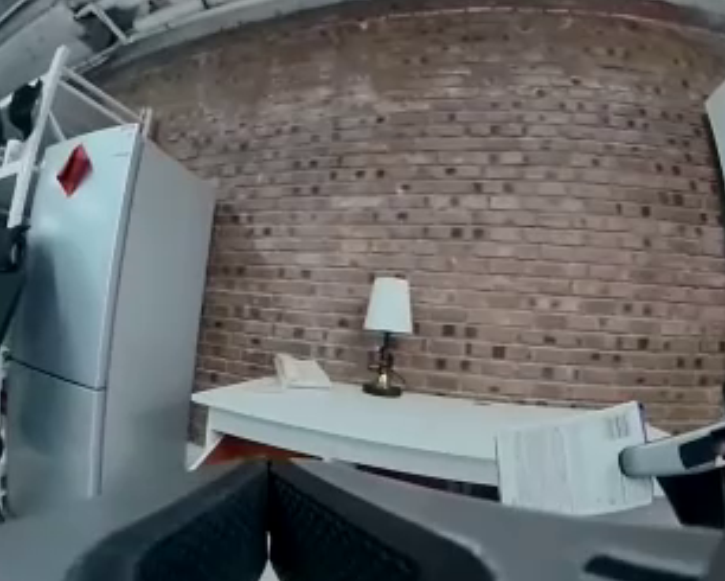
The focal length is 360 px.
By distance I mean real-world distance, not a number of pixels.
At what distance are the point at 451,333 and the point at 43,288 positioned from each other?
1421mm

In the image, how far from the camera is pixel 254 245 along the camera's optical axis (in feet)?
4.71

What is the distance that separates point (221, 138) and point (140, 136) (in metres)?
0.65

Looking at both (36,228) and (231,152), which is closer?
(36,228)

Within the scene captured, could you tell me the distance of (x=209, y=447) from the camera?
80.1cm

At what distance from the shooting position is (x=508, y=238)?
130.4 centimetres

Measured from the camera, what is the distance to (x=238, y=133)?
1514 millimetres

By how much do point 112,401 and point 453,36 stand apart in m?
1.95

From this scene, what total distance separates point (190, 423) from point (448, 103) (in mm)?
1703

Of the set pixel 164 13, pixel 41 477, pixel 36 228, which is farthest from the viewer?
pixel 164 13

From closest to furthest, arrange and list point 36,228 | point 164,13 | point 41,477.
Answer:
point 41,477 → point 36,228 → point 164,13

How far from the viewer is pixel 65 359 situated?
832 millimetres

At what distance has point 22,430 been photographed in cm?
83.0

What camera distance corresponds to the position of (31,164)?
926mm

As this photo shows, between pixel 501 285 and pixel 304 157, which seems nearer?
pixel 501 285

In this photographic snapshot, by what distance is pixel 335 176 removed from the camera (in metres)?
1.42

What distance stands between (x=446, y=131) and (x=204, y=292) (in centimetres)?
120.0

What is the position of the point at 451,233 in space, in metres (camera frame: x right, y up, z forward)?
(0.326, 0.205, 1.334)

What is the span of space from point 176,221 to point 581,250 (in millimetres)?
1461

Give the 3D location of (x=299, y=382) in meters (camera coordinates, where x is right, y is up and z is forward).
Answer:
(-0.188, -0.291, 1.090)

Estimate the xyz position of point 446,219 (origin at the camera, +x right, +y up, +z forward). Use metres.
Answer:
(0.313, 0.258, 1.342)

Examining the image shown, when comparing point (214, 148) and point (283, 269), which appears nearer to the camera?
point (283, 269)

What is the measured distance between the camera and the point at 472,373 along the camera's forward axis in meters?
1.27
